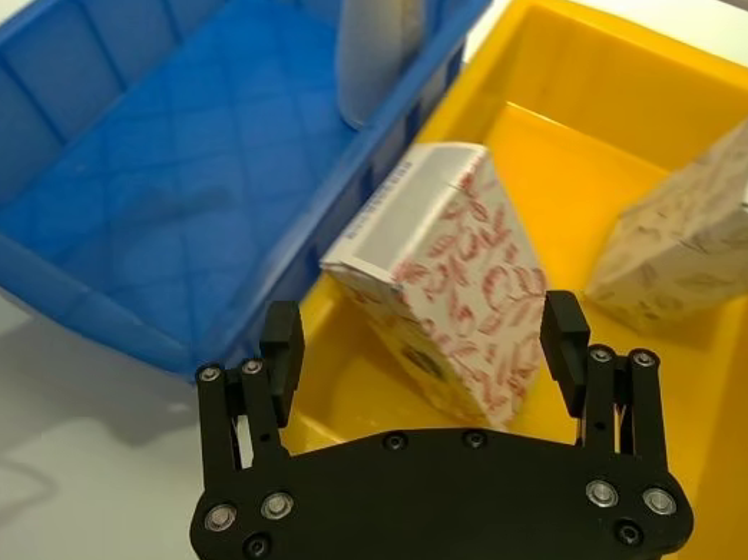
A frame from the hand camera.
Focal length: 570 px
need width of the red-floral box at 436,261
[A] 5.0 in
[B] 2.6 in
[B]
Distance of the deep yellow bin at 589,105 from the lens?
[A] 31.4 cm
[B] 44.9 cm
[A]
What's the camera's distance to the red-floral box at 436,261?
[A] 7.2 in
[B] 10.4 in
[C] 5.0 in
[A]
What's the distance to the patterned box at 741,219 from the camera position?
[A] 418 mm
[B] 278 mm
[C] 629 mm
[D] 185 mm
[D]
